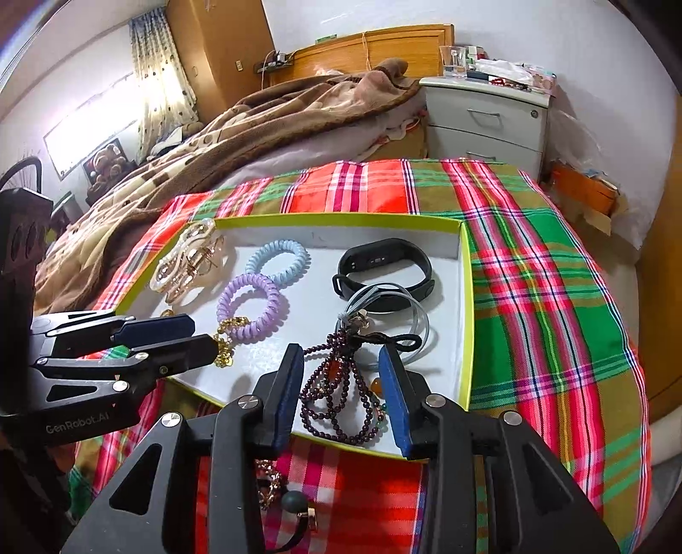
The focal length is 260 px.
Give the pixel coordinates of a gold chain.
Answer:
(224, 341)

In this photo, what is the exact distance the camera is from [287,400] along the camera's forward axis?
8.4 centimetres

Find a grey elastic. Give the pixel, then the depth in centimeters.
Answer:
[384,311], 15.9 centimeters

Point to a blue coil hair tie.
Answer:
(279, 260)

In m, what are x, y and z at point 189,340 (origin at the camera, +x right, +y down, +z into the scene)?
(-0.082, 0.030, 0.126)

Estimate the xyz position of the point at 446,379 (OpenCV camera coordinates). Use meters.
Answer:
(0.058, 0.051, 0.127)

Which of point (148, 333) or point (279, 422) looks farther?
point (148, 333)

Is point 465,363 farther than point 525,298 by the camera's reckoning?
No

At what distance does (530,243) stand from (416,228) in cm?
10.7

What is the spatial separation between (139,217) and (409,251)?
531 millimetres

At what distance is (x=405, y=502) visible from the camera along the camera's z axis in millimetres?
91

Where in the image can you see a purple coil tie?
[250,310]

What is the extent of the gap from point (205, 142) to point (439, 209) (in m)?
1.062

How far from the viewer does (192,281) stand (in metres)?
0.203

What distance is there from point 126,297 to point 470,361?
277 mm

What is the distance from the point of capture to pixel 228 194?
1.142ft

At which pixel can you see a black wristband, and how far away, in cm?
(384, 266), 19.1 cm

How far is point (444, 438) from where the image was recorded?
6.0cm

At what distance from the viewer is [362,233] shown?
0.199 m

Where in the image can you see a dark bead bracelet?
(337, 391)

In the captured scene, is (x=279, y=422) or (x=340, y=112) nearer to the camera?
(x=279, y=422)

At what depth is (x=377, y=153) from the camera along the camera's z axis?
68.6 cm

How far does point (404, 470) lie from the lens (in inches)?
4.02
